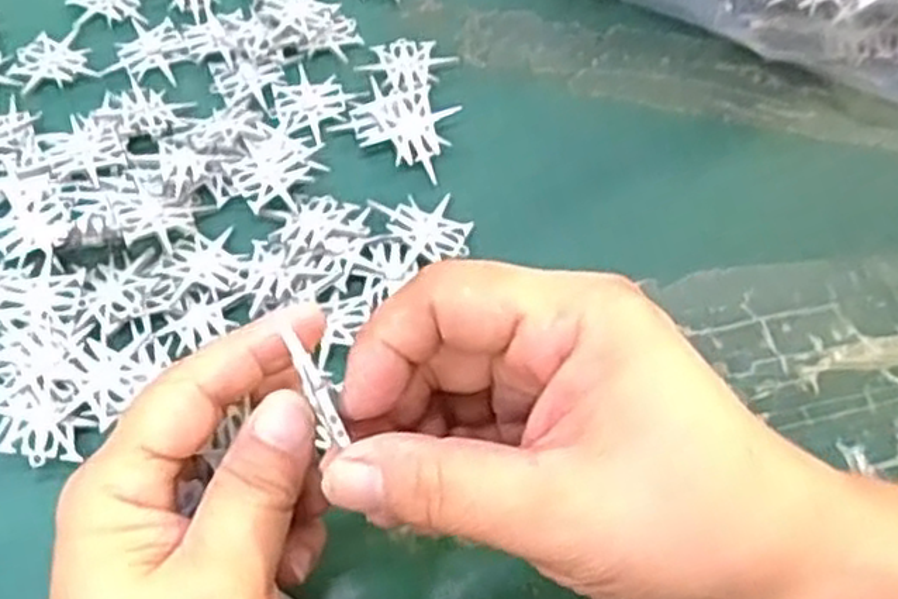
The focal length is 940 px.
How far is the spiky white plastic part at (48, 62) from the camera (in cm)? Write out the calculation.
Endpoints: (9, 73), (97, 73)
Physical size ~ 3.8 cm
Size in pixels = 97 - 9 = 88 px
Depth = focal length * physical size / size in pixels = 940 * 3.8 / 88 = 40.6 cm
